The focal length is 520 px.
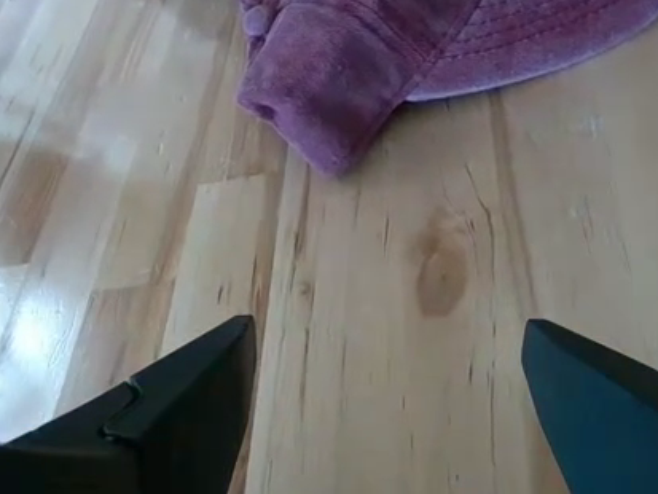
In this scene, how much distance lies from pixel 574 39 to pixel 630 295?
0.11 m

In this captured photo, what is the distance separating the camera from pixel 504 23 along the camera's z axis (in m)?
0.20

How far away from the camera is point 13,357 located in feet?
0.76

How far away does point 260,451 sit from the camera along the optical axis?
0.17 metres

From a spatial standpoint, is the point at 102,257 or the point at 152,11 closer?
the point at 102,257

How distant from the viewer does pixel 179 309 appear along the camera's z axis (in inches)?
8.36

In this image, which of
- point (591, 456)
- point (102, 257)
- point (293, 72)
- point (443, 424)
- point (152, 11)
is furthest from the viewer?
point (152, 11)

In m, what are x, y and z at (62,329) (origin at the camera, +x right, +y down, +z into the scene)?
(-0.116, 0.036, 0.230)

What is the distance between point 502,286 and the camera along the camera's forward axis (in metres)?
0.17

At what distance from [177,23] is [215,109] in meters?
0.10

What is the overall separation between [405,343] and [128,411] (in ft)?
0.39

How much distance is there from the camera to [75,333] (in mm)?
226

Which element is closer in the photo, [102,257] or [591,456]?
[591,456]

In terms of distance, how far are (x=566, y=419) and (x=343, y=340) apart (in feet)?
0.33

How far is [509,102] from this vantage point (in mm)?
206

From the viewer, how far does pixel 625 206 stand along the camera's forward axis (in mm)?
168

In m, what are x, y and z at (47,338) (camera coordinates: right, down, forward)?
(-0.123, 0.040, 0.230)

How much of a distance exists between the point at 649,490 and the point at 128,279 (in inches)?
8.33

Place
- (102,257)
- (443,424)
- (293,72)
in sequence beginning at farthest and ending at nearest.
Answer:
(102,257), (293,72), (443,424)

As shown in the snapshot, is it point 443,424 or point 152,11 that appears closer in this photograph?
point 443,424

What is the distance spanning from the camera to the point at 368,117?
0.672 ft

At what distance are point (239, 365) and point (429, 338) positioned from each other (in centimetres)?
9.2

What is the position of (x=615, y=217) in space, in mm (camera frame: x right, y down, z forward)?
(96, -10, 167)
